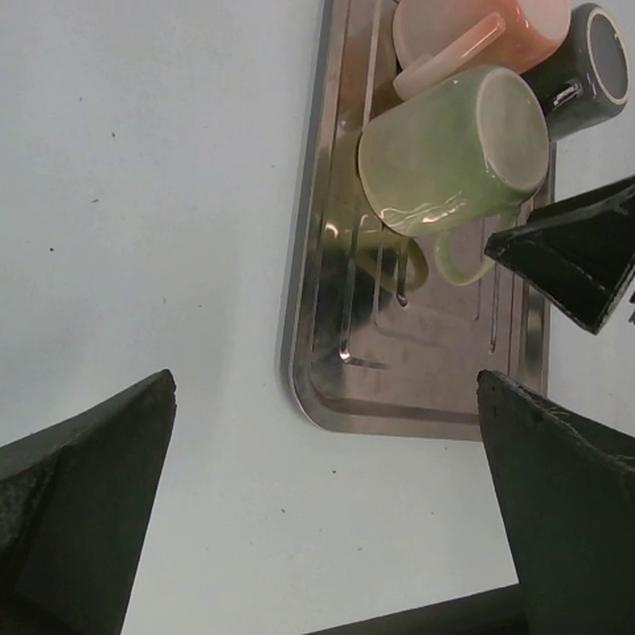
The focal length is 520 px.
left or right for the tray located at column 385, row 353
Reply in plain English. Right!
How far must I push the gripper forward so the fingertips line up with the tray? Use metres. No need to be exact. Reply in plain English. 0.12 m.
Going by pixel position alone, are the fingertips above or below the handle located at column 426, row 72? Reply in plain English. The fingertips appear below the handle located at column 426, row 72 in the 2D image.
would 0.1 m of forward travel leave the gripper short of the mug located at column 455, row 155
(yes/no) Yes.
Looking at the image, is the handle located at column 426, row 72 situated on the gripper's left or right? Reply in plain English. I'm going with right.
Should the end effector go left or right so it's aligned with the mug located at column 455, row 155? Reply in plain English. Pretty sure it's right.
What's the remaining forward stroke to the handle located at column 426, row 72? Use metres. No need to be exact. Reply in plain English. About 0.25 m, forward only.
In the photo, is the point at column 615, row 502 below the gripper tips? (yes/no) Yes.
